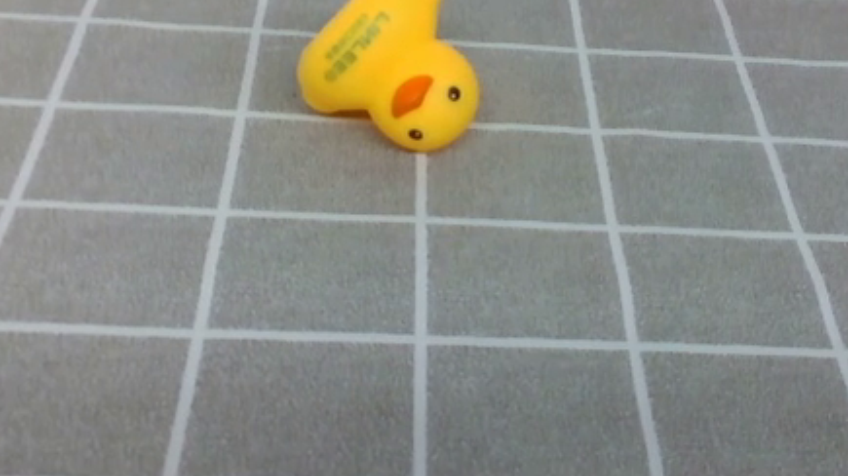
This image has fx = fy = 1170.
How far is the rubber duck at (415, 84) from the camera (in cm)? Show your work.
True size ~ 4.9 cm
Endpoints: (341, 10), (462, 131)
Size in the image = sqrt((462 - 341)**2 + (131 - 10)**2) = 171 px
Depth = focal length * true size / size in the image = 1170 * 4.9 / 171 = 33.5 cm
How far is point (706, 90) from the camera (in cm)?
37.7
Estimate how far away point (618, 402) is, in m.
0.276
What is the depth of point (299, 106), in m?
0.351
